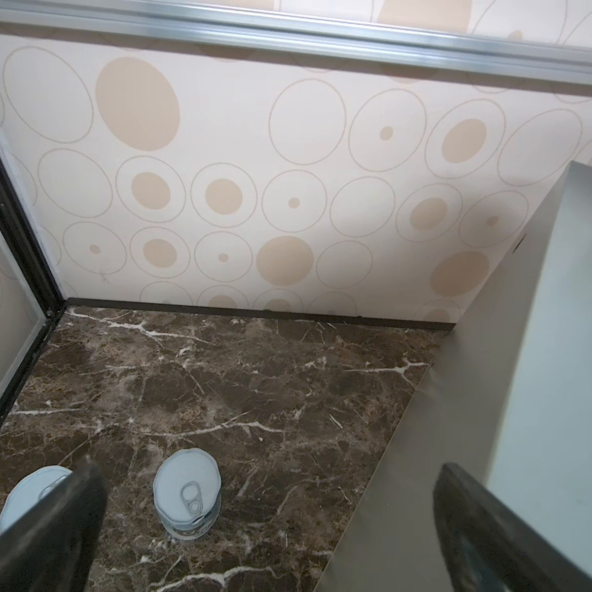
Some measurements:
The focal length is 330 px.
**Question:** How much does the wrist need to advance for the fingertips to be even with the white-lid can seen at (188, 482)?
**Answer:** The white-lid can seen at (188, 482) is 7.4 inches ahead.

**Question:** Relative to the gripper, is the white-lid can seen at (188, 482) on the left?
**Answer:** yes

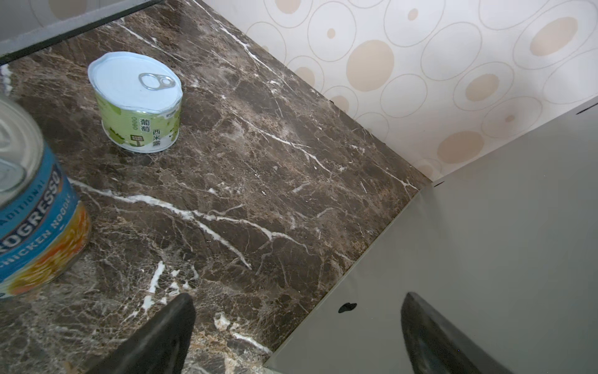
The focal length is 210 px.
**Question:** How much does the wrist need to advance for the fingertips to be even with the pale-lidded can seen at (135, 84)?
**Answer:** The pale-lidded can seen at (135, 84) is 6.6 inches ahead.

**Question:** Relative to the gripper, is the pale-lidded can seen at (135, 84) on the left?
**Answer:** yes

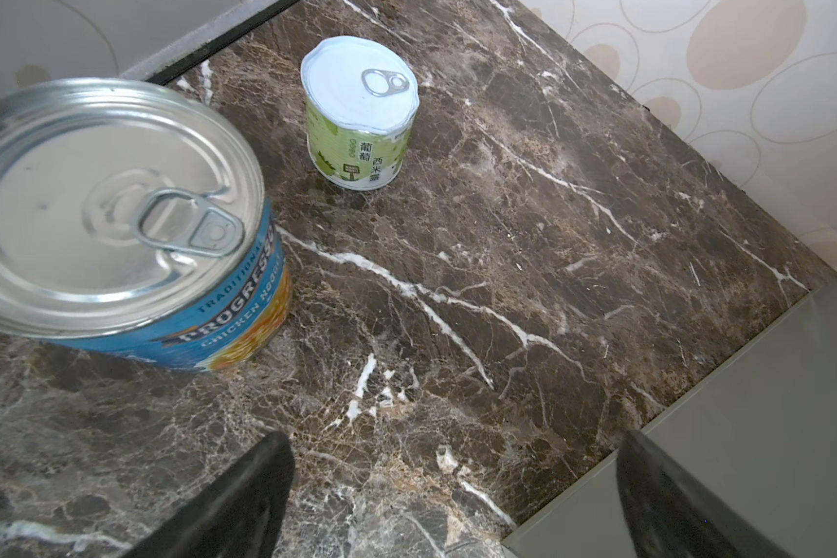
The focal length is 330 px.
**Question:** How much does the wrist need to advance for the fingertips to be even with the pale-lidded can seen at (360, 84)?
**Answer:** The pale-lidded can seen at (360, 84) is 7.1 inches ahead.

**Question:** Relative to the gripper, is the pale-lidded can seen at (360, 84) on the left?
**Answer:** yes

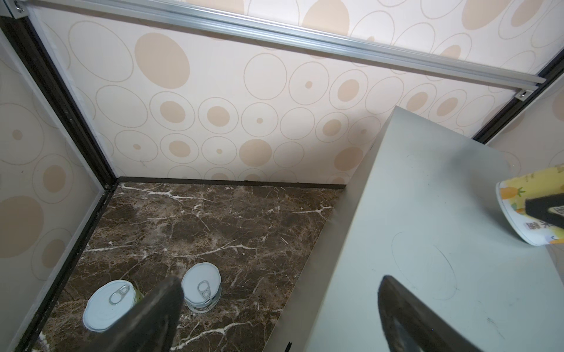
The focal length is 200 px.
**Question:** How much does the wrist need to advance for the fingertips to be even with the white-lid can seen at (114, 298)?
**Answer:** The white-lid can seen at (114, 298) is 6.6 inches ahead.

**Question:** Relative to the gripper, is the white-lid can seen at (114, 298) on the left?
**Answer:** yes

